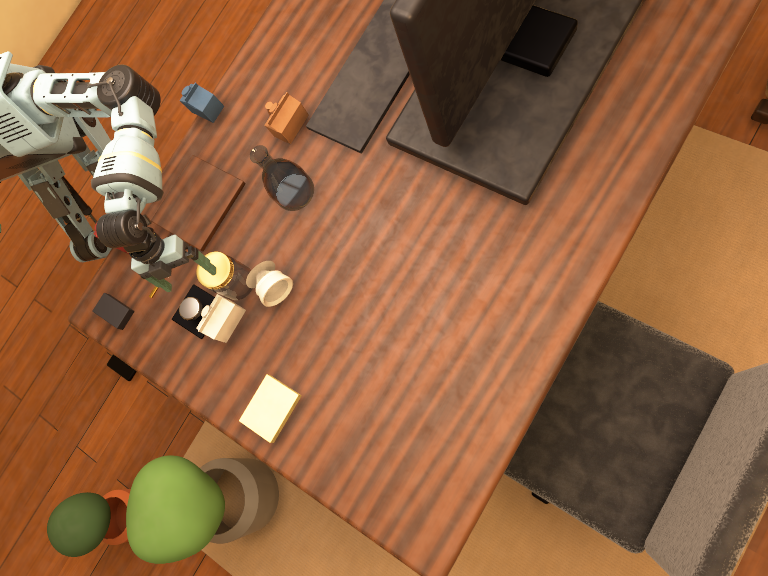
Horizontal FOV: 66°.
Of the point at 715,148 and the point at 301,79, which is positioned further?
the point at 715,148

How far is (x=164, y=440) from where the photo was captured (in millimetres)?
2281

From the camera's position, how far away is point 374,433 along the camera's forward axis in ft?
4.42

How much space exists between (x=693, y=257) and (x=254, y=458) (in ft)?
5.57

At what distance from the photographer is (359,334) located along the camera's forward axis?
141.5 centimetres

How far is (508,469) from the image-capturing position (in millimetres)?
1487

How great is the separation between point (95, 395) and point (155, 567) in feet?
2.37

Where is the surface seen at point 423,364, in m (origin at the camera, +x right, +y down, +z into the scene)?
(0.092, 0.178, 1.359)

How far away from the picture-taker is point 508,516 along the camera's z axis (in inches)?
75.22

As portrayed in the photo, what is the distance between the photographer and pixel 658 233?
201.5 centimetres

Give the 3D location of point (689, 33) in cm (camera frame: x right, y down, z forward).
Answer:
(73.0, -60.8, 139.9)

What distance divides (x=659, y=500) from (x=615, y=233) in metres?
0.64

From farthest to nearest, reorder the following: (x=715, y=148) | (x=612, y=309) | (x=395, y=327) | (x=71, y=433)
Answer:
(x=71, y=433), (x=715, y=148), (x=612, y=309), (x=395, y=327)

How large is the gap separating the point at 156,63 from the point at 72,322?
5.369 ft

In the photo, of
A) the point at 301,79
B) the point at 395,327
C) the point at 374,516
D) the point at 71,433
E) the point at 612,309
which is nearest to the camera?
the point at 374,516

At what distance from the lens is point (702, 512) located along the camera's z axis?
1081 millimetres

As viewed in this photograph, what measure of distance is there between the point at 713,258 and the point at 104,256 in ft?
6.82

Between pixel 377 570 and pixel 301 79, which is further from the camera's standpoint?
pixel 377 570

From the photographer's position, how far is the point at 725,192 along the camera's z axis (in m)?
1.99

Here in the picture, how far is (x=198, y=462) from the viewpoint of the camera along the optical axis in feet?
7.27

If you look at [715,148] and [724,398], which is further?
[715,148]

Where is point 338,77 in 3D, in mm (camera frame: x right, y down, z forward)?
(-123, -571, 1589)

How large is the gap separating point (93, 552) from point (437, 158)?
1.99 meters
